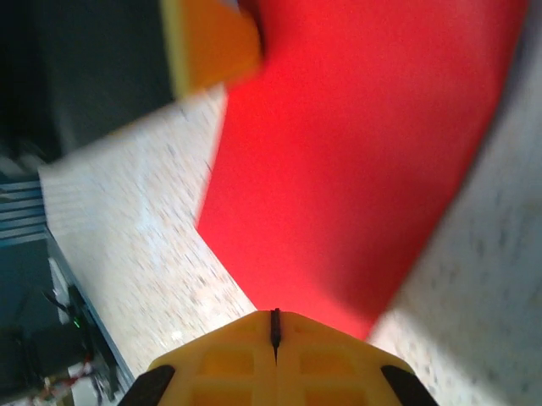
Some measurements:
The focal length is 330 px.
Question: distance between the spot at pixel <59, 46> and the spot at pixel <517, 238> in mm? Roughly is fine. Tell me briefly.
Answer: Close to 118 mm.

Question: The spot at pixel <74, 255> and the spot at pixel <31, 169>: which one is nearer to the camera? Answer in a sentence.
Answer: The spot at pixel <31, 169> sits closer.

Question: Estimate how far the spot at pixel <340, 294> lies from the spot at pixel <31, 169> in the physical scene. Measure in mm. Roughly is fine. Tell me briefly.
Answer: Looks like 103 mm.

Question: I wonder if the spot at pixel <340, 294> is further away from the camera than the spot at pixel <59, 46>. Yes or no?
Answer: yes

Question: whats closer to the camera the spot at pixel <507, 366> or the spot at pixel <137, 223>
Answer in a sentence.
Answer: That would be the spot at pixel <507, 366>.

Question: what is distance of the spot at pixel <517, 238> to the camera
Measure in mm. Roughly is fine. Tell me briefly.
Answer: Depth: 70 mm.

